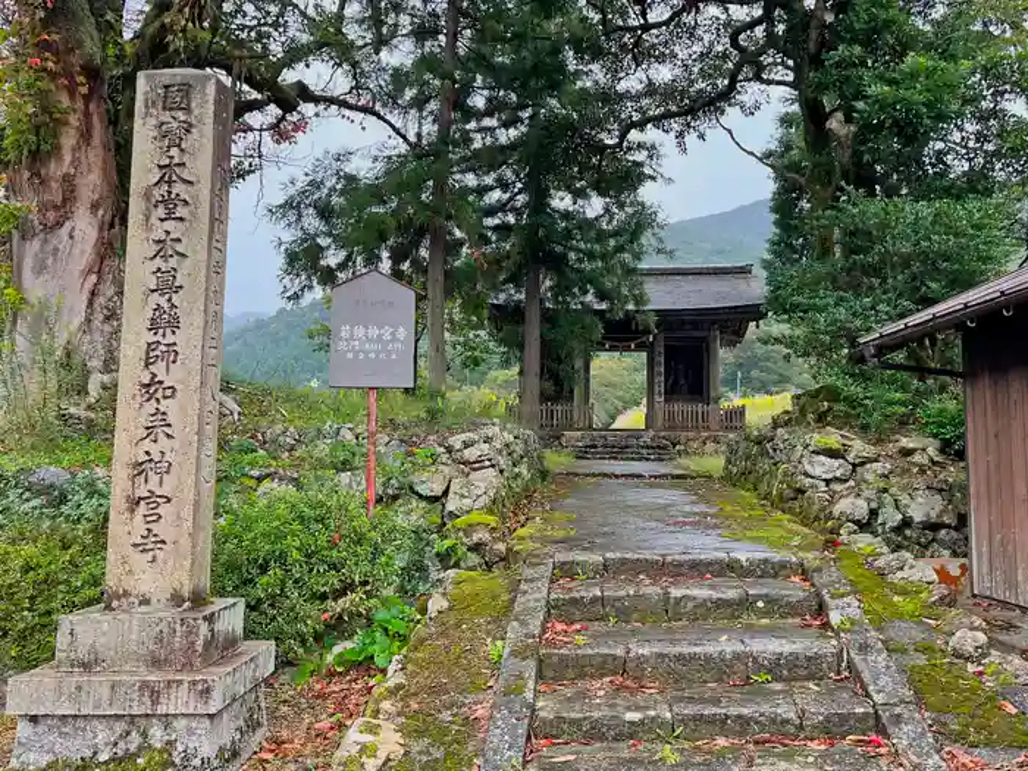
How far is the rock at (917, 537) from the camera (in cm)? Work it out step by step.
Endpoints: (902, 532), (932, 540)
Real span ≈ 32.3 cm
Apparent span = √((932 - 902)² + (540 - 532)²) = 31 px
Focal length ≈ 690 px
Depth = focal length · real span / apparent span = 690 · 32.3 / 31 = 718.9 cm
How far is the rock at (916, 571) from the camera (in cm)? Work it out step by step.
Endpoints: (890, 575), (937, 581)
Real span ≈ 36.8 cm
Apparent span = √((937 - 890)² + (581 - 575)²) = 47 px
Depth = focal length · real span / apparent span = 690 · 36.8 / 47 = 540.3 cm
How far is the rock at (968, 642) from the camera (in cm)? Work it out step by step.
Endpoints: (947, 644), (988, 644)
Real span ≈ 24.6 cm
Apparent span = 988 - 947 = 41 px
Depth = focal length · real span / apparent span = 690 · 24.6 / 41 = 414.0 cm
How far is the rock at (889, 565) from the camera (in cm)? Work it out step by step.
Endpoints: (868, 564), (917, 564)
Real span ≈ 38.9 cm
Apparent span = 917 - 868 = 49 px
Depth = focal length · real span / apparent span = 690 · 38.9 / 49 = 547.8 cm
